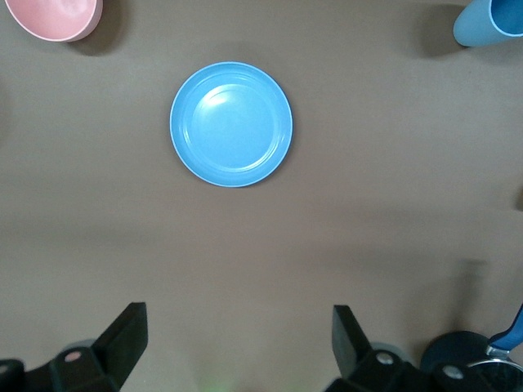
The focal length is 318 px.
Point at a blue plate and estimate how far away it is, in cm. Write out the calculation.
Pixel: (232, 124)
Opposite edges: (231, 61), (231, 187)
Size in pixels = 187 − 61 = 126 px
Physical size ≈ 20.2 cm
Distance from the camera = focal length × physical size ÷ size in pixels = 318 × 20.2 ÷ 126 = 51.0 cm
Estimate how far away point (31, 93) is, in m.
0.531
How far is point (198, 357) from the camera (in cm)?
63.3
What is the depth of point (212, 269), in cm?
59.0
